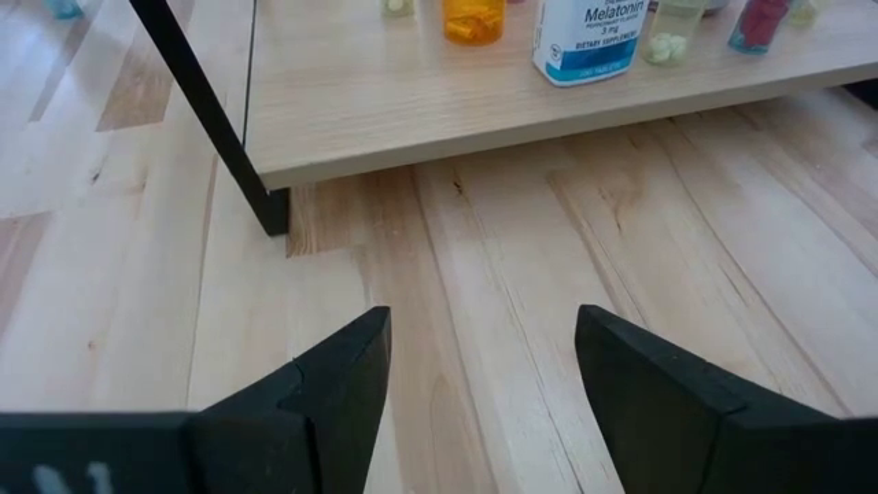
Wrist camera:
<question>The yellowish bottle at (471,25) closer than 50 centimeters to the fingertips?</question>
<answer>yes</answer>
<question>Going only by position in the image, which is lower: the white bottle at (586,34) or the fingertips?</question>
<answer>the fingertips</answer>
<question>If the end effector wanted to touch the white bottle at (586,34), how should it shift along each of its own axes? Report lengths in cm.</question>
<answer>5.6 centimeters right, 7.7 centimeters up, 14.6 centimeters forward</answer>
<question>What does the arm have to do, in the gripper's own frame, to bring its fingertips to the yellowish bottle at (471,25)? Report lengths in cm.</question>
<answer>0.2 centimeters right, 8.7 centimeters up, 20.5 centimeters forward</answer>
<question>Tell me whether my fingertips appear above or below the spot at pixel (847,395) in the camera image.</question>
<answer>above</answer>
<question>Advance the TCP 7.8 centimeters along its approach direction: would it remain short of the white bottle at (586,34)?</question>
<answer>yes</answer>
